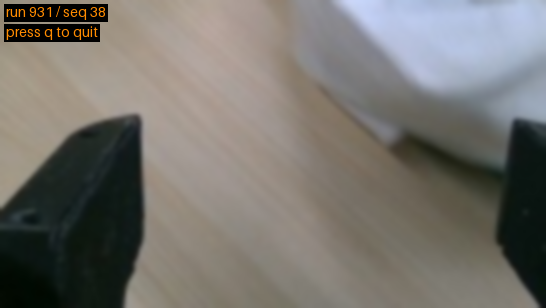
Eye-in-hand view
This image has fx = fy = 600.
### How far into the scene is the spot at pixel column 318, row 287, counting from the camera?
The distance from the camera to the spot at pixel column 318, row 287 comes out to 16.8 cm.

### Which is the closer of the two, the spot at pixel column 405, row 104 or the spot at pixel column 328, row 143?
Between the spot at pixel column 405, row 104 and the spot at pixel column 328, row 143, the one closer to the camera is the spot at pixel column 405, row 104.

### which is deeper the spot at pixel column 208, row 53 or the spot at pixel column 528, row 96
For the spot at pixel column 208, row 53 versus the spot at pixel column 528, row 96, the deeper object is the spot at pixel column 208, row 53.

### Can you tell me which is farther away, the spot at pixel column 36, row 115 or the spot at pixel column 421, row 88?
Looking at the spot at pixel column 36, row 115 and the spot at pixel column 421, row 88, the one further back is the spot at pixel column 36, row 115.

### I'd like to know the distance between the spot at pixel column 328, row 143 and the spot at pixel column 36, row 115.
A string stretched from the spot at pixel column 328, row 143 to the spot at pixel column 36, row 115 would measure 9.5 cm.

